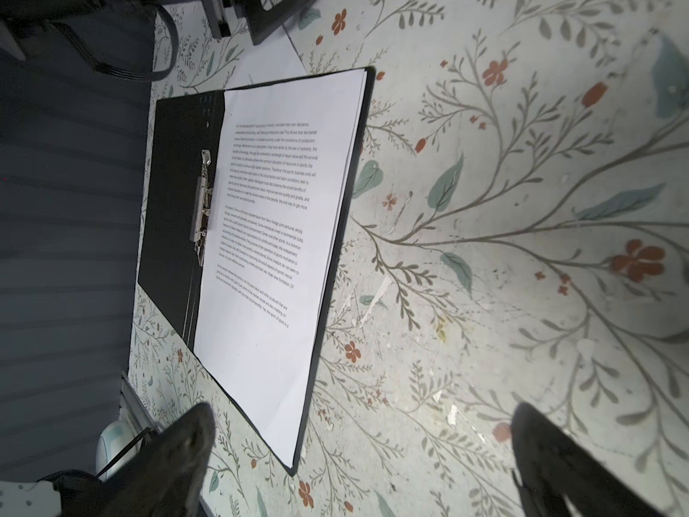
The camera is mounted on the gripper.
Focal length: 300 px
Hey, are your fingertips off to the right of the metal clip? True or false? true
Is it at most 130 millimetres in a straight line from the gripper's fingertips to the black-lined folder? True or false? false
